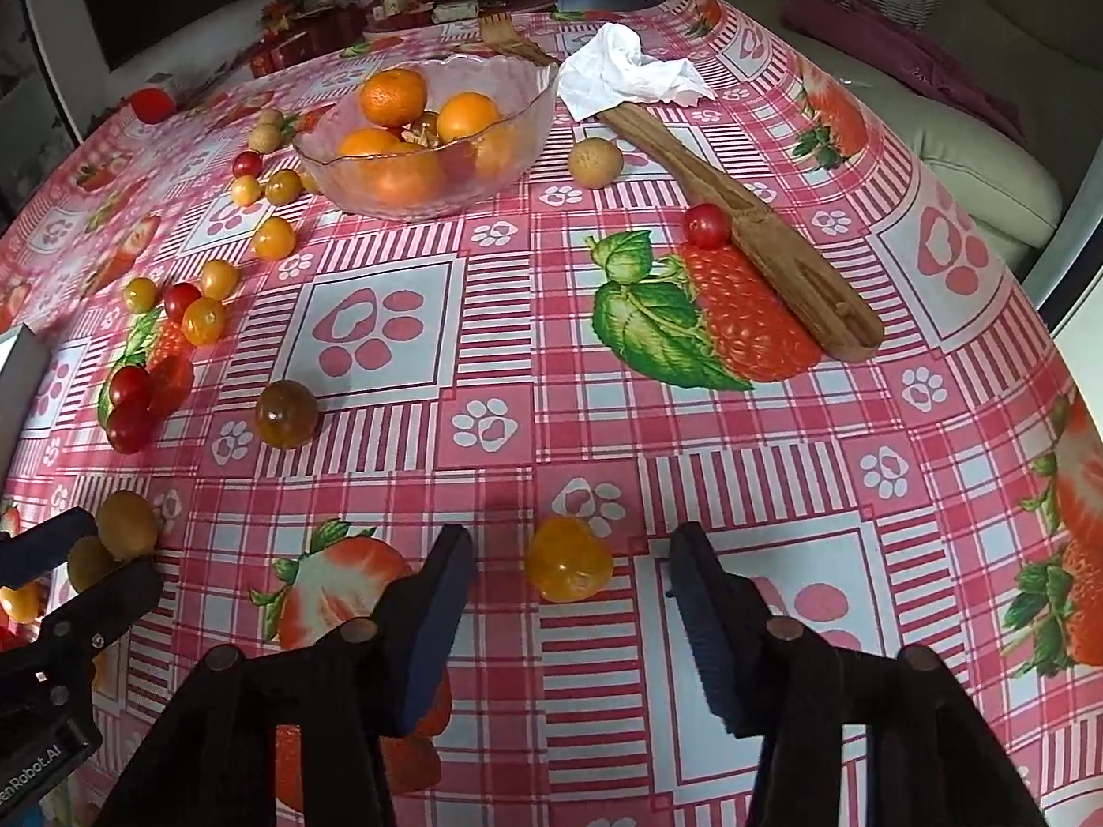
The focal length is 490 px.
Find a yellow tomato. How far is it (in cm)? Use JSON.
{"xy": [570, 559], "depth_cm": 11.1}
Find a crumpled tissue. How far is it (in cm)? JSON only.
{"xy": [629, 73], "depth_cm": 23.5}
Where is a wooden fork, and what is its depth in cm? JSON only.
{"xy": [748, 235], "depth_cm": 17.9}
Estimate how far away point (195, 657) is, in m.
0.107
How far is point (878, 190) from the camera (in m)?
0.179
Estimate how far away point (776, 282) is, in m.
0.168
